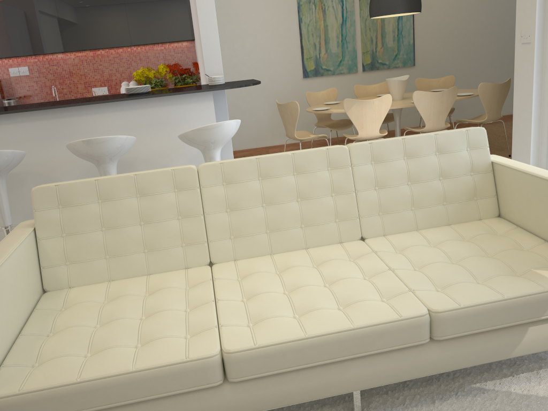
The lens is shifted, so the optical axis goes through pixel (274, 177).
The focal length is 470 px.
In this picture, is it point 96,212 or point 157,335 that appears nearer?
point 157,335

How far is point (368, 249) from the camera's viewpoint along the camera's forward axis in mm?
2328

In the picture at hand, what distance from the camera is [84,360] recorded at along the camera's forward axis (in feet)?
5.53

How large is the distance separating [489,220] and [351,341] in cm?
124

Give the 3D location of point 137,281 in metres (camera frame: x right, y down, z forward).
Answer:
(-0.64, 0.49, 2.23)

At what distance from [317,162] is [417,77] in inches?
210

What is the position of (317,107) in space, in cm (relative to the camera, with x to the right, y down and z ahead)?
(53, -85, 580)

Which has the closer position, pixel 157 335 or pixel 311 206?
pixel 157 335

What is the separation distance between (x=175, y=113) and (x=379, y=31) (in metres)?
4.30

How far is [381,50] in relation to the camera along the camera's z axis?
6967 mm

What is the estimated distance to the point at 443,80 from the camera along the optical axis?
6.43 metres

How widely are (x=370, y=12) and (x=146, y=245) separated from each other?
432 centimetres

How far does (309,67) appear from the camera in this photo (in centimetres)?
684

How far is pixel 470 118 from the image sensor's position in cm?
750

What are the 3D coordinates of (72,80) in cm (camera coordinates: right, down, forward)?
(-269, -130, 634)

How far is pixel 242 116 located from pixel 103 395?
217 inches

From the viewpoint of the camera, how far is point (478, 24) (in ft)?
23.5

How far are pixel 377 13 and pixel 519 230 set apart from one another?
370 centimetres

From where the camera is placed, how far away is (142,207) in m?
2.30

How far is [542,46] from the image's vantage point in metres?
4.03

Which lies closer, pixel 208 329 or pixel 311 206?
pixel 208 329

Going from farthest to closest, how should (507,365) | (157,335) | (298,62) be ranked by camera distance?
1. (298,62)
2. (507,365)
3. (157,335)

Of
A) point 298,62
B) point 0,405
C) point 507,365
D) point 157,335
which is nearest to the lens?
point 0,405
